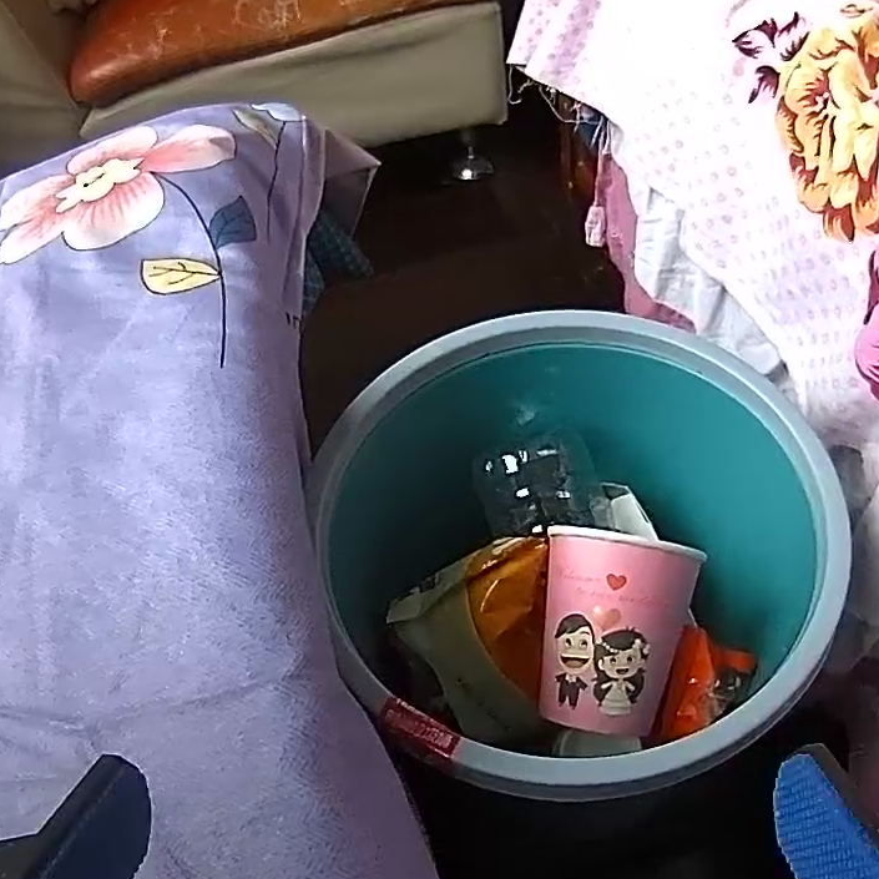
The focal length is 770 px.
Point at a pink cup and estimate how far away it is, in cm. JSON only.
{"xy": [616, 592], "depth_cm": 31.7}
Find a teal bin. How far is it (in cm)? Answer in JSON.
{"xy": [727, 469], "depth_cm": 38.0}
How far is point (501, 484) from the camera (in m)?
0.402
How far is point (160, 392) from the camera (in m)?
0.300
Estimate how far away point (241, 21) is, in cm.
84.6
